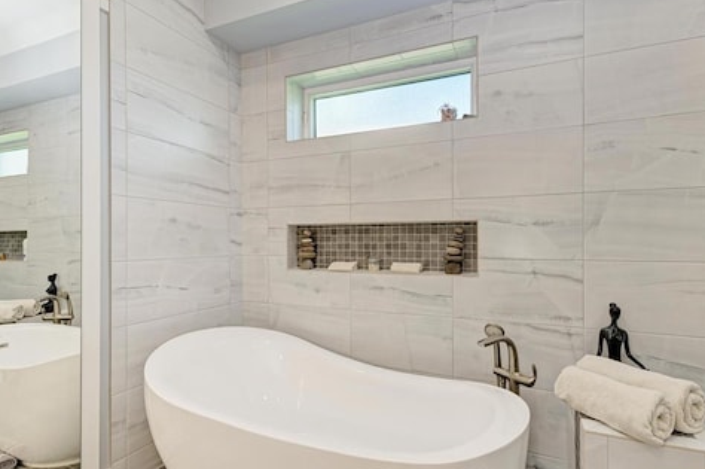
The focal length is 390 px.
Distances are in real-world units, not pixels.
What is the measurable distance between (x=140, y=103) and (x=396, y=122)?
1.32 m

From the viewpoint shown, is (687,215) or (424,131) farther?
(424,131)

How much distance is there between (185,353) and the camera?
6.37 feet

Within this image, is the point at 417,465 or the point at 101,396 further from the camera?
the point at 101,396

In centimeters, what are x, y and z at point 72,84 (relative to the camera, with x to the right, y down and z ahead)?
(-115, -62, 177)

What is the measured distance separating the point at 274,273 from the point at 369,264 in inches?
24.5

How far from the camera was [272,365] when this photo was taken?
2152 mm

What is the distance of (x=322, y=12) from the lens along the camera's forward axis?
2.12 m

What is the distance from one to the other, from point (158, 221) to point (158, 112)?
0.56m

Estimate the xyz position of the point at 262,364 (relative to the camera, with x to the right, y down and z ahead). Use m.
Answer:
(-0.47, 0.70, 2.16)

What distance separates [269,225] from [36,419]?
1.36 m

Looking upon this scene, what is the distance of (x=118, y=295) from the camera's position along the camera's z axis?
1.93 m

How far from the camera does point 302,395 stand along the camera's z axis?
6.78ft

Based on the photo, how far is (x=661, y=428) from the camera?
1.08 meters

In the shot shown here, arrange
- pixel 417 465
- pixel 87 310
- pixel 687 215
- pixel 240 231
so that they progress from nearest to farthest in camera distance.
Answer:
pixel 417 465 → pixel 687 215 → pixel 87 310 → pixel 240 231

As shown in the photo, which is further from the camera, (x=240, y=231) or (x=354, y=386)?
(x=240, y=231)

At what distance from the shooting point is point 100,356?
6.10 feet

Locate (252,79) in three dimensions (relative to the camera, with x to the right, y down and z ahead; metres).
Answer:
(-0.63, -0.99, 2.60)

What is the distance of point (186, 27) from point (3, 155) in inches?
45.6

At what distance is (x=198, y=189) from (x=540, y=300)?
75.9 inches

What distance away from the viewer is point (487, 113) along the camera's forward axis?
1.86m

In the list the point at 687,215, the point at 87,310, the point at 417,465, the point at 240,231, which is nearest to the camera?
the point at 417,465

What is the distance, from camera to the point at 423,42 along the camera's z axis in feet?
6.72
